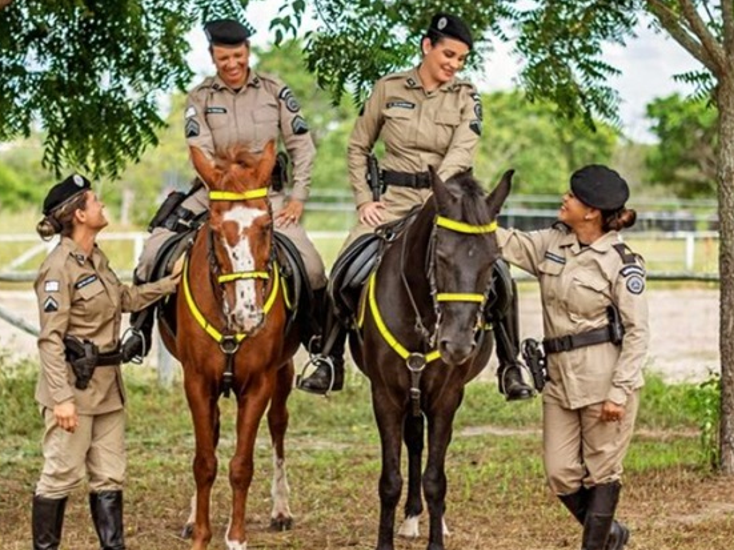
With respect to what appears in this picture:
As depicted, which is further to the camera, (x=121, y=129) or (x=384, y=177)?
(x=121, y=129)

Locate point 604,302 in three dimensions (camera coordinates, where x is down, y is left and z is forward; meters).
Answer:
(0.14, -1.20, 7.18)

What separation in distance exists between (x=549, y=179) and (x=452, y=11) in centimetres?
3689

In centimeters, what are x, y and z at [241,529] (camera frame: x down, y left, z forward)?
(138, 68, 767)

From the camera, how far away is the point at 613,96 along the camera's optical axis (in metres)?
10.7

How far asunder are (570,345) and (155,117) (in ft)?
12.3

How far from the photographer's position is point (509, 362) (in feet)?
26.2

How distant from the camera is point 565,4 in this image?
10558 millimetres

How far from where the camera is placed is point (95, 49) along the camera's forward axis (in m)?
9.43

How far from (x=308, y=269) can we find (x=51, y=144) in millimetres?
2420

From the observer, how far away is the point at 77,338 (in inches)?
286

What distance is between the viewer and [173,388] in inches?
560

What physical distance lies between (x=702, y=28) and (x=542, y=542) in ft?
12.2

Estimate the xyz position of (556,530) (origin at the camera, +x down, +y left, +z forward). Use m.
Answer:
(1.55, -1.14, 8.58)

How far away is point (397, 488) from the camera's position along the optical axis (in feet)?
23.9

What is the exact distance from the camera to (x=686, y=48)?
10.00m

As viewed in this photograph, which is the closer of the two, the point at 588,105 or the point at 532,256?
the point at 532,256

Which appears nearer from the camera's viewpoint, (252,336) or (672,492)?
(252,336)

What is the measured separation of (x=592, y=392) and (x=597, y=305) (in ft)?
1.44

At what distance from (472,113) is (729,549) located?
284 cm

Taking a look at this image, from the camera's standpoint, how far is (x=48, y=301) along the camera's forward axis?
7168 millimetres
